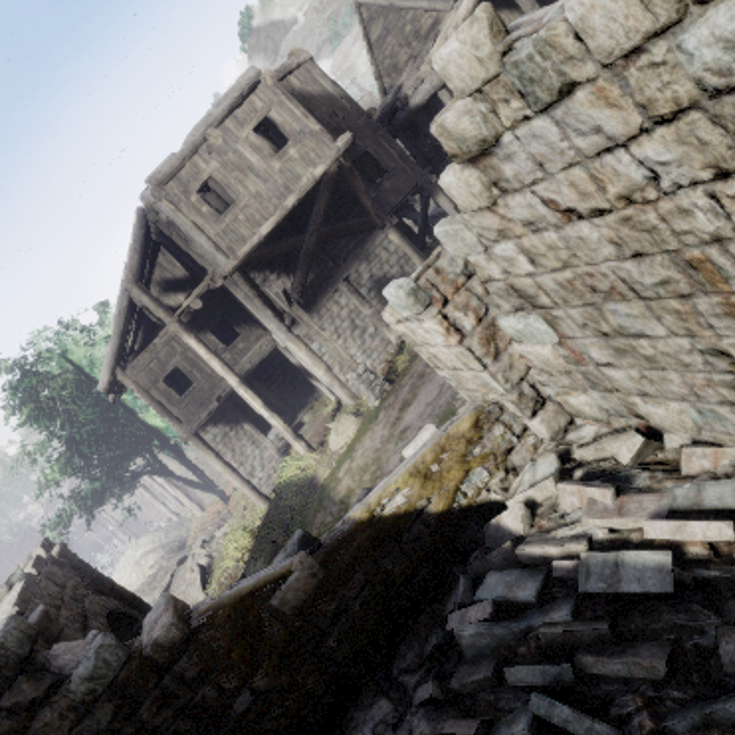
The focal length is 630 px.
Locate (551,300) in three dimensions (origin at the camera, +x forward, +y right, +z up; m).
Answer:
(5.90, 1.68, 0.60)

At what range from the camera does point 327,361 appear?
2116 centimetres

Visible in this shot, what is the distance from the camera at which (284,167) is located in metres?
18.5

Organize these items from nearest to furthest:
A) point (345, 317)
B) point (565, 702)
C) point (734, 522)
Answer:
point (565, 702)
point (734, 522)
point (345, 317)

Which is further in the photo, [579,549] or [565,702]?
[579,549]

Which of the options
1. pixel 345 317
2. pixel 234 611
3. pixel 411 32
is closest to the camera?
pixel 234 611

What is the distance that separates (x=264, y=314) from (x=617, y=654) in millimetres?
17032

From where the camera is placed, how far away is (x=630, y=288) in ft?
16.2

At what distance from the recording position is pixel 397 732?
6.30 meters

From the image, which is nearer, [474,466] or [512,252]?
[512,252]

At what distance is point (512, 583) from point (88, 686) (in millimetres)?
4453

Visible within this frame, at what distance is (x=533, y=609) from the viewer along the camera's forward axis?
5620 millimetres

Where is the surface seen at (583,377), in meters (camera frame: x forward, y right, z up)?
(6.70, 2.26, -0.12)

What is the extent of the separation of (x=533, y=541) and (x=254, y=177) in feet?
48.7

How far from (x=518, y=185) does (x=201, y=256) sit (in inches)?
647

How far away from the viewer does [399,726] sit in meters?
6.34

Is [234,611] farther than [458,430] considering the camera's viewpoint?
No

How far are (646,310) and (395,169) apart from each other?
17865 mm

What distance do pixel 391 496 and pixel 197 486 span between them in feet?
94.7

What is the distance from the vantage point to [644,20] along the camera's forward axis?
315cm

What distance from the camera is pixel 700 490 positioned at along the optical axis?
5559 millimetres

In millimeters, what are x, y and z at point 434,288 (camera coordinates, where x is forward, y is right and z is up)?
(7210, 748, 865)

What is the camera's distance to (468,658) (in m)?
5.92
